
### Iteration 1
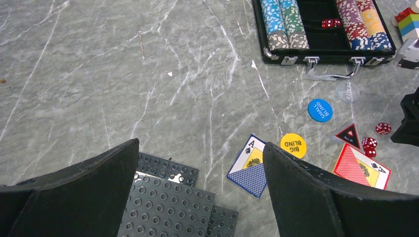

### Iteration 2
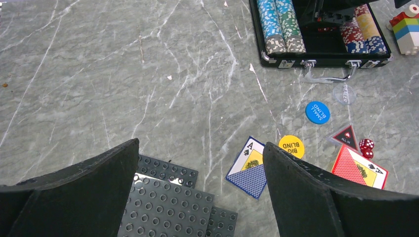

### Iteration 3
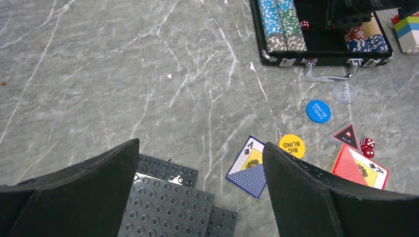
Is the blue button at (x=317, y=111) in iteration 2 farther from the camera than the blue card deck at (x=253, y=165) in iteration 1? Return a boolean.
True
